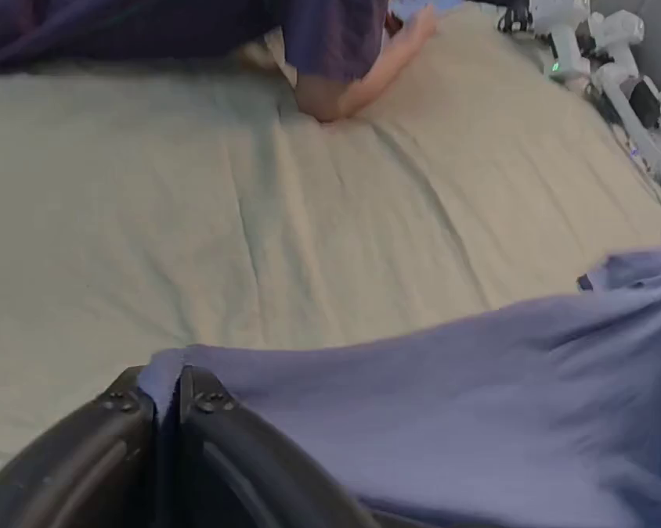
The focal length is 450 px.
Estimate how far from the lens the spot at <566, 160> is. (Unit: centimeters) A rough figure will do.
61 centimeters
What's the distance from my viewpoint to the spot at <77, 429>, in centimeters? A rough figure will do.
7 centimeters
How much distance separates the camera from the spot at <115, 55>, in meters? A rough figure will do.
0.40 meters
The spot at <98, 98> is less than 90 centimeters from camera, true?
yes
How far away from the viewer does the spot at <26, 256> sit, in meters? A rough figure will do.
0.26 meters
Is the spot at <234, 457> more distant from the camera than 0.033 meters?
yes
